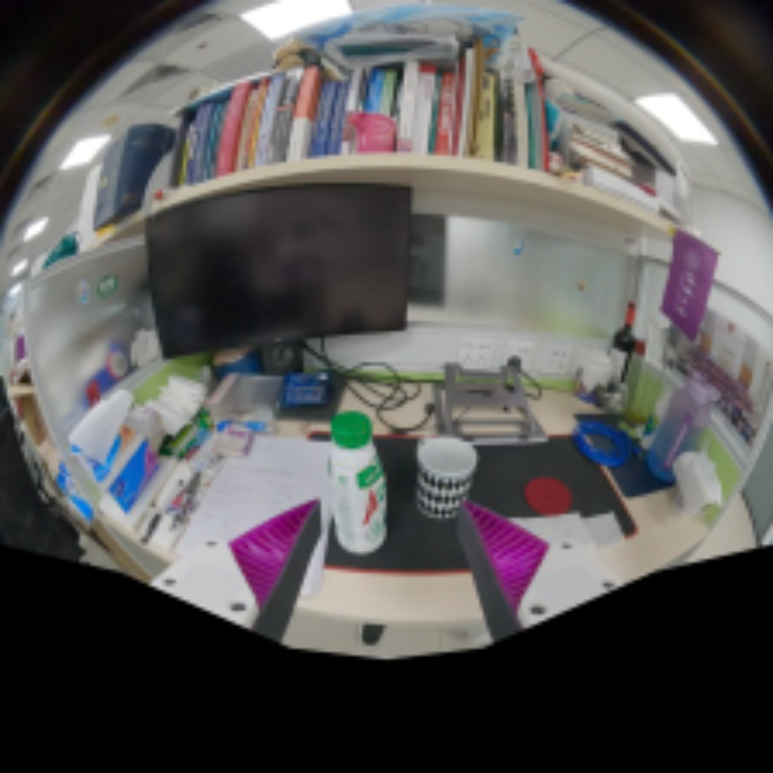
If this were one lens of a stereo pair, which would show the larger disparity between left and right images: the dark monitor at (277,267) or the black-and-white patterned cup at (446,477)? the black-and-white patterned cup
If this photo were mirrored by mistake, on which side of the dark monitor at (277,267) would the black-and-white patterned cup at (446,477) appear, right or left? left
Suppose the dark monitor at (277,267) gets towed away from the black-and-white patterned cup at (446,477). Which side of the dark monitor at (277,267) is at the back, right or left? right
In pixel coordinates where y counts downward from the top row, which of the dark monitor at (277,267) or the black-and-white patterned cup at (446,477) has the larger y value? the black-and-white patterned cup
